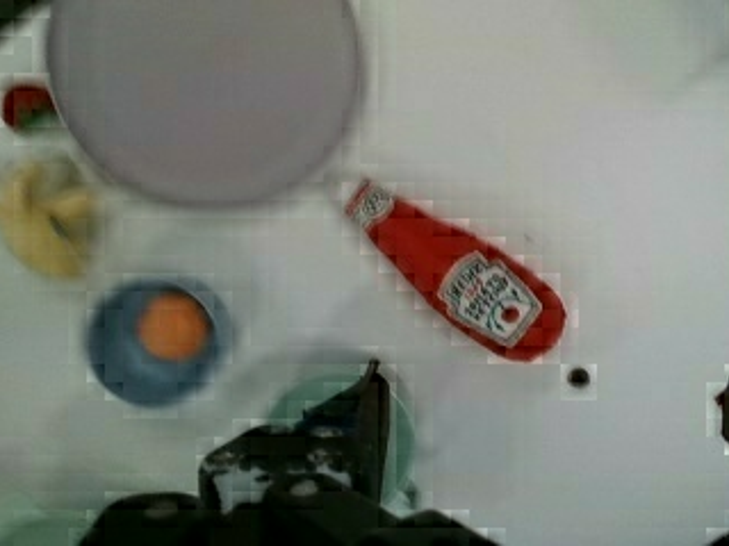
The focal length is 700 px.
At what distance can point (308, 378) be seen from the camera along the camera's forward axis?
0.54 metres

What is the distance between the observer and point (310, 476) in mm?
105

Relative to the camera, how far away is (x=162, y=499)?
3.93 inches

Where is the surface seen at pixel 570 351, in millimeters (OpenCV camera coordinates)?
(158, 60, 529)

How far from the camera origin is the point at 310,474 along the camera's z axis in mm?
107

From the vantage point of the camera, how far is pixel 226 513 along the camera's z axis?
10.7cm

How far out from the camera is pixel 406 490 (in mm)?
531

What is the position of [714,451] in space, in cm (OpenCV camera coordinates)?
(26.3, 13.5, 51.5)

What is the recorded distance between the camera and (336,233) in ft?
1.80

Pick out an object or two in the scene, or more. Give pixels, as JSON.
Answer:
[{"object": "bottle", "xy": [459, 287]}]

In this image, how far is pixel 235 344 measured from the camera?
54.7 cm
